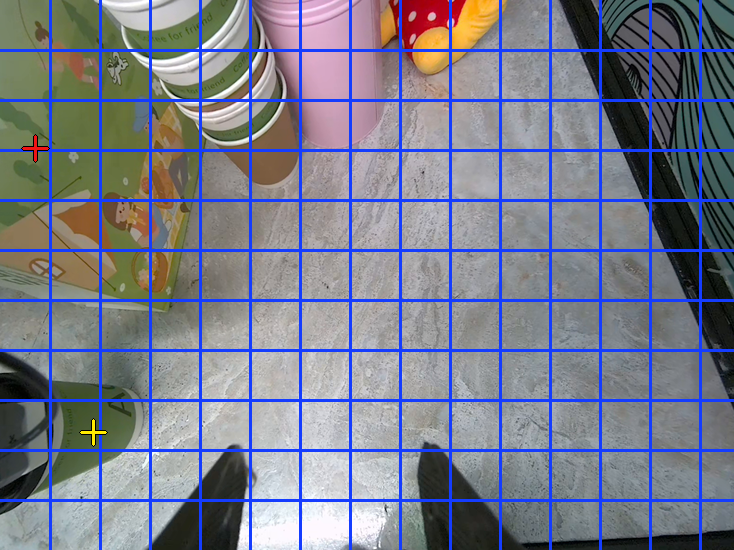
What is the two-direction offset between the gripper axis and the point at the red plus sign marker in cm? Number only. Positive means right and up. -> -19.5, 6.5
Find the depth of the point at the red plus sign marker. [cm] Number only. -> 21.5
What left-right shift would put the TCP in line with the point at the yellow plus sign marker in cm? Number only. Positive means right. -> -18.9
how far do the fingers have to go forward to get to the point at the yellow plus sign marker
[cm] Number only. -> 11.8
